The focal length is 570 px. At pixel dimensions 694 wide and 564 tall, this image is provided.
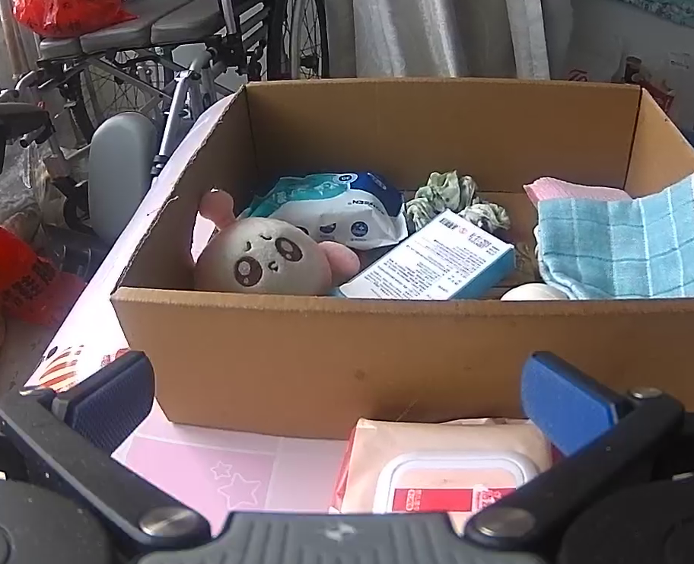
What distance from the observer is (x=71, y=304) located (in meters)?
1.144

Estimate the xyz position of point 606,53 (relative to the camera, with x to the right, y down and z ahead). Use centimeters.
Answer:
(77.7, -65.6, 145.4)

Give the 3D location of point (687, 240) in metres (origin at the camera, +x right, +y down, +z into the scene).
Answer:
(0.234, -0.023, 0.339)

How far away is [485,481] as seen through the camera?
267 mm

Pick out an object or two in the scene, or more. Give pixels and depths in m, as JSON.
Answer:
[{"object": "peach wipes pack", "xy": [440, 466], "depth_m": 0.281}, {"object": "plush panda", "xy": [269, 255], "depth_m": 0.390}, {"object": "cardboard box", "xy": [410, 360], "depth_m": 0.296}, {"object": "green scrunchie", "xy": [456, 196], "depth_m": 0.487}, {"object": "white-blue carton", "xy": [433, 257], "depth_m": 0.408}, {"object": "blue wipes pack", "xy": [334, 208], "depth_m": 0.468}]

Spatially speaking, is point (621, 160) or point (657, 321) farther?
point (621, 160)

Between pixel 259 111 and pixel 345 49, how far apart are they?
0.914m

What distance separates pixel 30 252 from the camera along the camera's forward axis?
1112mm

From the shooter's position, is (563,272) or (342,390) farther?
(563,272)

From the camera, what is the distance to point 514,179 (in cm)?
51.7

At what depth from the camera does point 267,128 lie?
530 mm

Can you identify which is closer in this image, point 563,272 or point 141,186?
point 563,272

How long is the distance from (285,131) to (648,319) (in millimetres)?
383

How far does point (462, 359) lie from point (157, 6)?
4.085 ft

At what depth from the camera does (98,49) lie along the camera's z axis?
107.5 centimetres

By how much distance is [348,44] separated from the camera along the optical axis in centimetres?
133.7

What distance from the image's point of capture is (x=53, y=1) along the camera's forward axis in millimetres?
994

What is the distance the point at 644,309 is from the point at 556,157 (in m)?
0.287
